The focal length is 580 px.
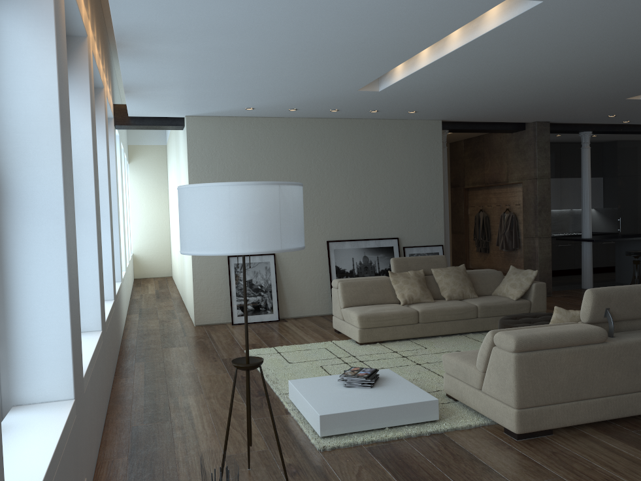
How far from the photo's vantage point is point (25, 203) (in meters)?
2.77

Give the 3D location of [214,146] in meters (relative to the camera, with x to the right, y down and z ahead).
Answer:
(-1.52, -1.35, 8.29)

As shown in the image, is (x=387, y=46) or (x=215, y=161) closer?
(x=387, y=46)

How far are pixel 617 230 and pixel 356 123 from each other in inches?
304

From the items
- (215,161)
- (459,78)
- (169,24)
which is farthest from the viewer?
(215,161)

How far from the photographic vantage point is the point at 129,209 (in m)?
15.1

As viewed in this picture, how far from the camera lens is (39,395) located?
2814 mm

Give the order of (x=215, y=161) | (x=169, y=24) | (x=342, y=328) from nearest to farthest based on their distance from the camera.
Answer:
(x=169, y=24)
(x=342, y=328)
(x=215, y=161)

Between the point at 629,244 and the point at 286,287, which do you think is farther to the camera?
the point at 629,244

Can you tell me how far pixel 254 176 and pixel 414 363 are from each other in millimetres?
3921

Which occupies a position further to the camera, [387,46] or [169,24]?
[387,46]

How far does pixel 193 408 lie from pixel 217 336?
2.84 metres

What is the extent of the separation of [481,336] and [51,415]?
210 inches

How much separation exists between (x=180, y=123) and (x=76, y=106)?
156 inches

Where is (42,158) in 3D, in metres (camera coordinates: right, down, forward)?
(-1.34, -0.39, 2.78)

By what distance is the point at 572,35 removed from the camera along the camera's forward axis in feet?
16.2

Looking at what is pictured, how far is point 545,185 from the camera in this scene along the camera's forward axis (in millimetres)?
9925

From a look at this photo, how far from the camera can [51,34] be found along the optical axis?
2.77 m

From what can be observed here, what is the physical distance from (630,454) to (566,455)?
0.39 metres

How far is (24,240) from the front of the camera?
2.77 meters

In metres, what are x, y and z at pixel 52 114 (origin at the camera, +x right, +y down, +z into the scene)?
(-1.29, -0.61, 2.79)

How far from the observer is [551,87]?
23.1 ft

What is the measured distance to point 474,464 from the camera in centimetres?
352
